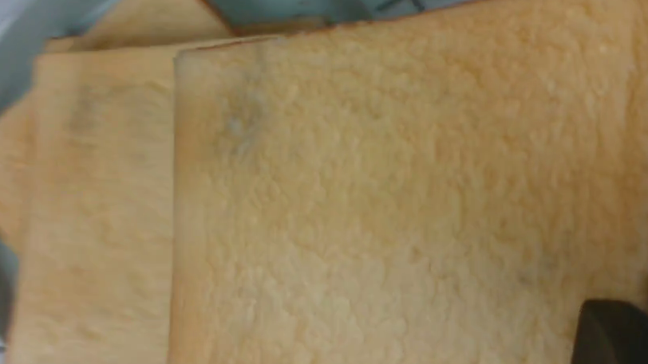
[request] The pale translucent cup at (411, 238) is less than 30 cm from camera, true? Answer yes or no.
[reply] not in frame
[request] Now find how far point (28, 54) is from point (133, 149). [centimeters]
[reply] 8.7 cm
